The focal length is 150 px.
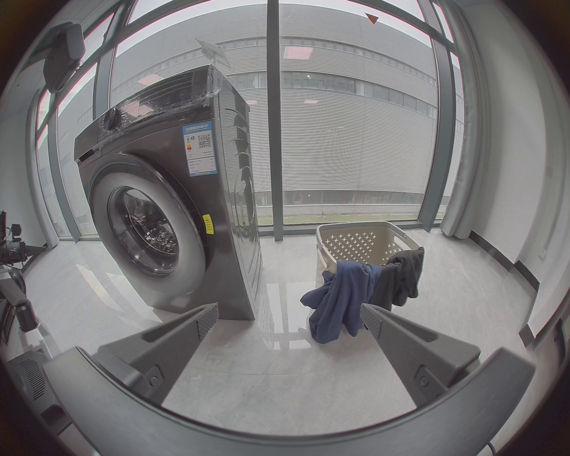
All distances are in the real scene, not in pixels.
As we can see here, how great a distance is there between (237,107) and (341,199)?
1025 mm

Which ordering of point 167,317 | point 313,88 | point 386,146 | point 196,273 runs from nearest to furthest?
1. point 196,273
2. point 167,317
3. point 313,88
4. point 386,146

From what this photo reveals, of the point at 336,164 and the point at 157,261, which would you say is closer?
the point at 157,261

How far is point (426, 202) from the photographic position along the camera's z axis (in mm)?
1202

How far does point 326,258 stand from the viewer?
479 millimetres

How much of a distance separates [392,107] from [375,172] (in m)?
0.558

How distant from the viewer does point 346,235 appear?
65.7 centimetres

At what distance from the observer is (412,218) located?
134.3cm

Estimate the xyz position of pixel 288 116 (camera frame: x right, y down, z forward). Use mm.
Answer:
(19, -747, 897)

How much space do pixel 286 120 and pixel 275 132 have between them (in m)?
0.210

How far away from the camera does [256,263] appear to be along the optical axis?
0.731 metres

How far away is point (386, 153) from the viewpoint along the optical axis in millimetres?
1035

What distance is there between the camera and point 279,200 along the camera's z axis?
3.317 ft

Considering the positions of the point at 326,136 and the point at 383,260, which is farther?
the point at 326,136

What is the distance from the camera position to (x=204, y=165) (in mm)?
294

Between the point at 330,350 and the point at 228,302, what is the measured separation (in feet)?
1.418

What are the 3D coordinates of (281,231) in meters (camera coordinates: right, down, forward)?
(-0.029, 0.029, 1.129)

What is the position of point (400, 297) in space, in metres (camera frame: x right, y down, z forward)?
(0.410, 0.249, 0.442)

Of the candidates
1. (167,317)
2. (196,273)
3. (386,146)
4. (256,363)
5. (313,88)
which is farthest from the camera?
(386,146)

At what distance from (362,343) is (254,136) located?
4.108 feet

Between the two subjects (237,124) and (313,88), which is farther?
(313,88)

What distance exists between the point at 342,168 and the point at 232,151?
0.954 metres

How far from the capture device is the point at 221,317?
58.4cm
